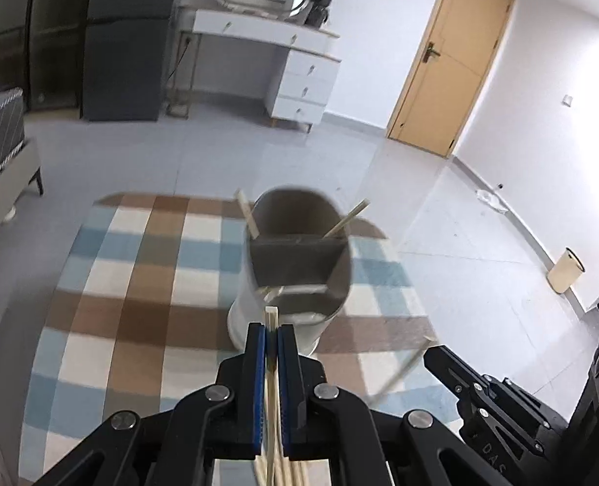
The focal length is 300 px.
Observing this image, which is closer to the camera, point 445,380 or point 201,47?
point 445,380

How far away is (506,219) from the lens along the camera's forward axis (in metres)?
2.284

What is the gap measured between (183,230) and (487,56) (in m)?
3.277

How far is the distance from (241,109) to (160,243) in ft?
6.143

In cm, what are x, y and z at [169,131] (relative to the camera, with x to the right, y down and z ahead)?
(-70.5, -63.4, 149.0)

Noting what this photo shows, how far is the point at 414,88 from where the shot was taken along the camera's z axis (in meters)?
2.330

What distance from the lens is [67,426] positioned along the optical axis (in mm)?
195

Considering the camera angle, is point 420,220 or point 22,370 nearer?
point 22,370

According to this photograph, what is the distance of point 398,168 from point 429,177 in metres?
0.338

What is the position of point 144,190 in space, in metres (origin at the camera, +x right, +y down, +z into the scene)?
(-0.595, -0.212, 1.053)

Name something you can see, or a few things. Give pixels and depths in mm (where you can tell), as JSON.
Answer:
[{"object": "checked rug", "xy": [153, 299], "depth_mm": 351}, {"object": "white desk", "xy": [306, 68], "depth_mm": 1615}, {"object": "chopstick", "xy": [271, 416]}, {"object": "white utensil holder", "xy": [295, 270], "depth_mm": 312}, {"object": "wooden door", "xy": [451, 55], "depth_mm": 2123}]

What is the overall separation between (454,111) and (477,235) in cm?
160.4

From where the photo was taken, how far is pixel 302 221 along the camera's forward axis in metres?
0.316

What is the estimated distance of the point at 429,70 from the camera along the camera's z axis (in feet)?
7.268

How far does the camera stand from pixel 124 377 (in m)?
0.264

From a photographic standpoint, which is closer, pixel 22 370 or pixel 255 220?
pixel 255 220

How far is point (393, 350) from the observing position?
0.411 m

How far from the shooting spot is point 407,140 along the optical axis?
2739mm
